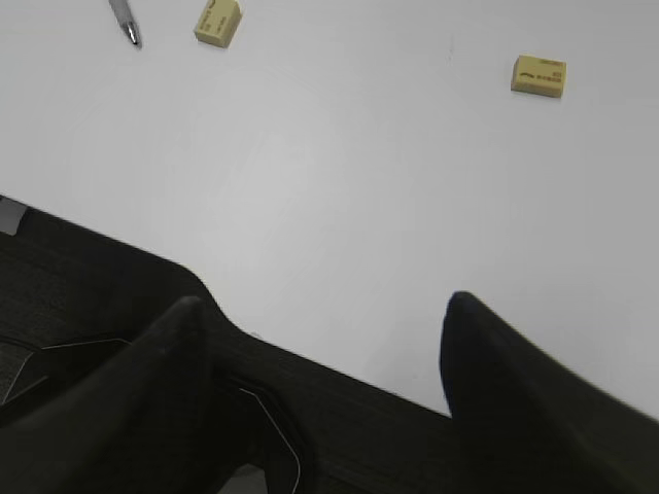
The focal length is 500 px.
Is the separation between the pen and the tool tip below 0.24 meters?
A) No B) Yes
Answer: A
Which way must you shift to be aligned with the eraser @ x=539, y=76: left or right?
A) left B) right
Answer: B
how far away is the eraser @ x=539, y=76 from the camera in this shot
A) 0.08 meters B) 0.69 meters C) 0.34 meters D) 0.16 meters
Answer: C
